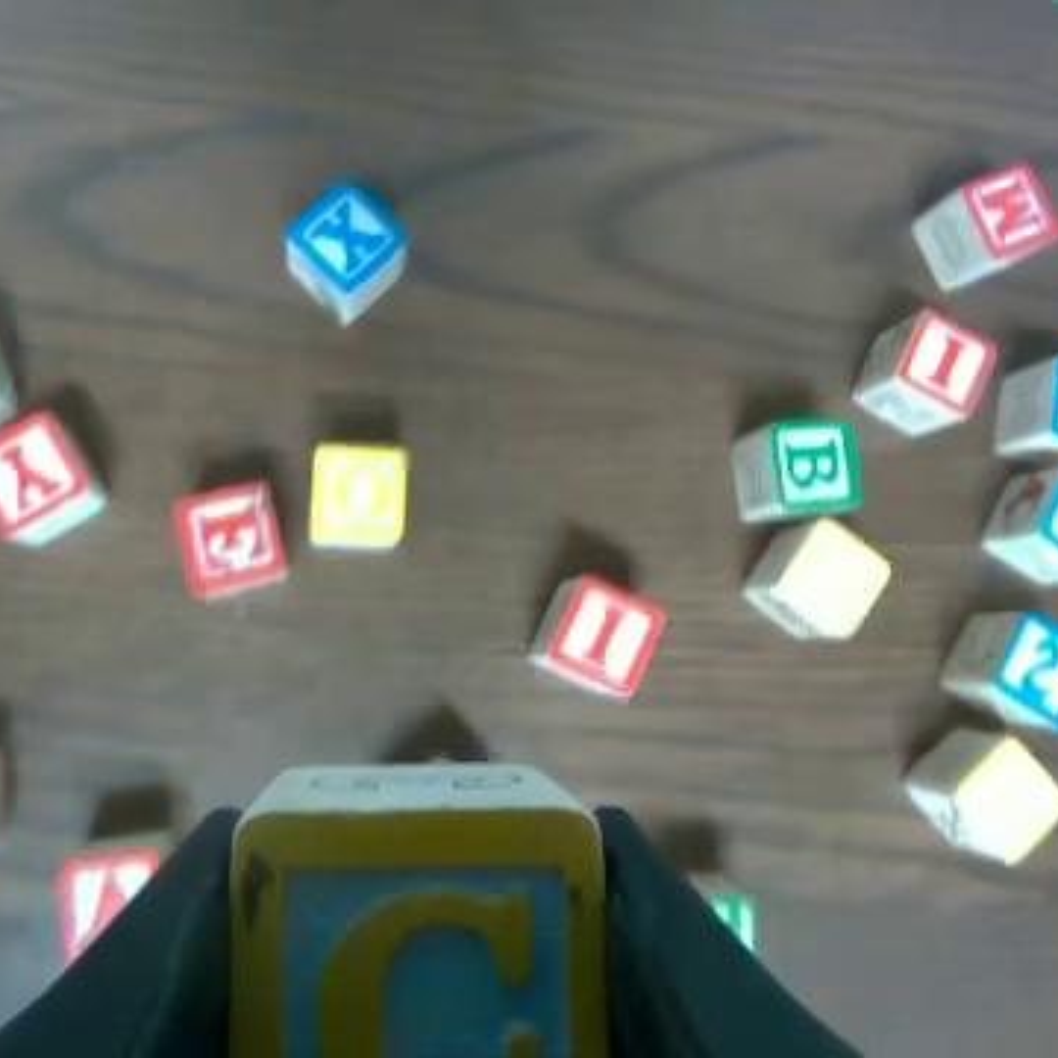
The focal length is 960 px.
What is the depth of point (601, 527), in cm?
34.3
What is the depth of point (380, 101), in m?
0.355
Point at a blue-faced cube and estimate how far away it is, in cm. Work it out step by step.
Position in the image: (345, 236)
Endpoints: (308, 212), (385, 289)
Size in the image = √((385 − 308)² + (289 − 212)²) = 109 px
Physical size ≈ 3.5 cm
Distance = focal length × physical size ÷ size in the image = 960 × 3.5 ÷ 109 = 30.8 cm
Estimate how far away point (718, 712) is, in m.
0.338
